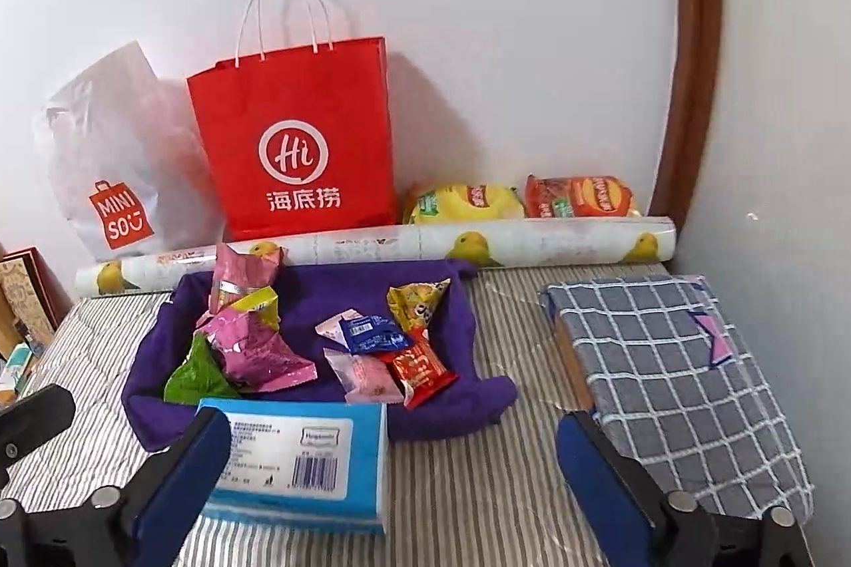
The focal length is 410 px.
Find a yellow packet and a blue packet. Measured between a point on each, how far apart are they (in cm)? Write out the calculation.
Yellow packet: at (413, 303), depth: about 39.8 cm
Blue packet: at (373, 333), depth: about 37.9 cm
Difference in the image plane: about 4.7 cm
Depth difference = 39.8 - 37.9 = 1.9 cm
Distance = sqrt(difference in the image plane^2 + depth difference^2) = sqrt(4.7^2 + 1.9^2) = 5.1 cm
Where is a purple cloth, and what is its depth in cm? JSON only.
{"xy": [313, 293], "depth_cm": 47.9}
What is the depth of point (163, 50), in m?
0.443
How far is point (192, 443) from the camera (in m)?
0.088
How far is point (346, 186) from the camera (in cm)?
48.3
